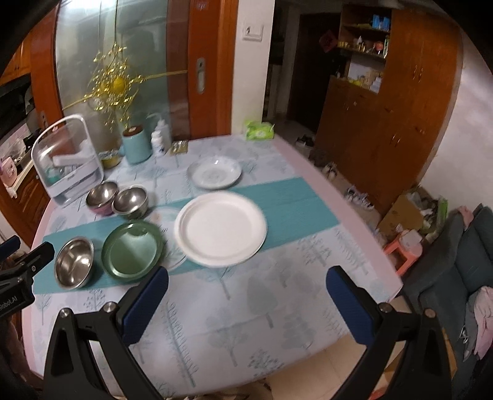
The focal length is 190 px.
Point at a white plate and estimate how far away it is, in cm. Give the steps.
Position in the image: (221, 228)
Edges: (175, 238), (265, 220)
Size in the image = sqrt((265 - 175)^2 + (238 - 220)^2) = 92 px
Actual size: about 22.5 cm
Distance from the camera = focal length * actual size / size in the image = 190 * 22.5 / 92 = 46.5 cm
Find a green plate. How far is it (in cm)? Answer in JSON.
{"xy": [132, 249], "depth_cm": 39.4}
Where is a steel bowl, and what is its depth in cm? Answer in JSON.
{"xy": [131, 203], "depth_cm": 45.6}
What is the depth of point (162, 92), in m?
0.616
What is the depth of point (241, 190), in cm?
56.7
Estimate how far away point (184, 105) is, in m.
0.691
